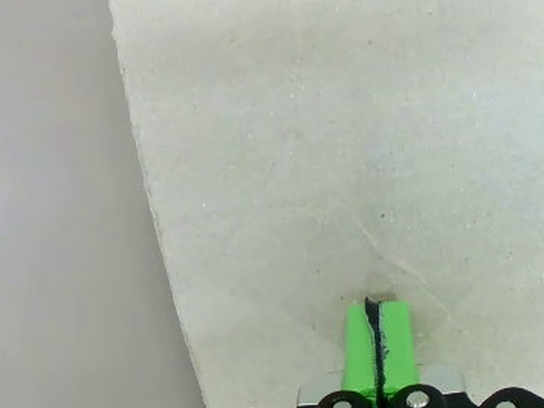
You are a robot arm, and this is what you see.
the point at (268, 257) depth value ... 15.2 cm
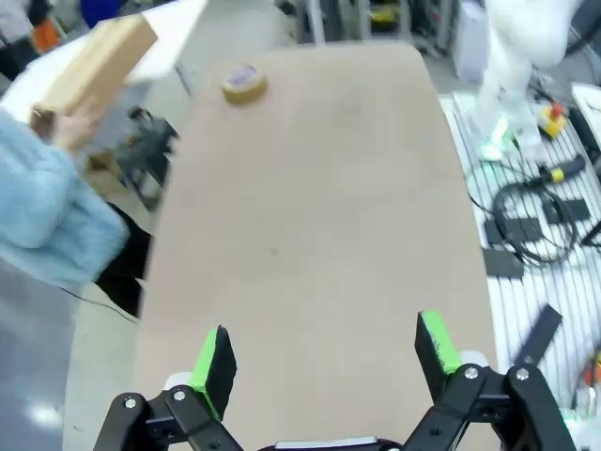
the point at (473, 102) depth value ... 85.2 cm
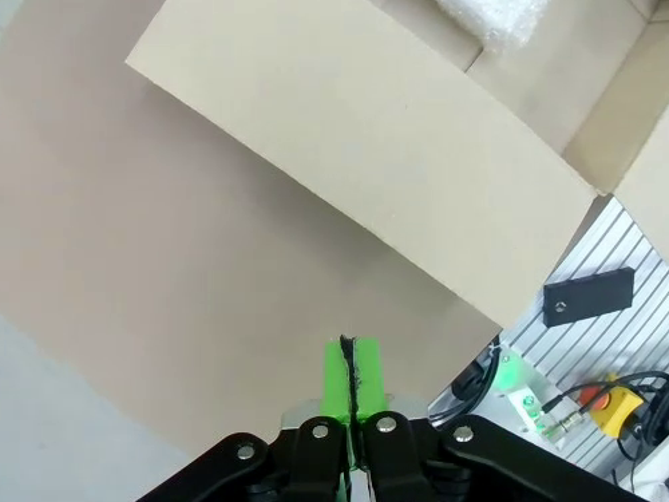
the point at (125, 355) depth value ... 47.9 cm
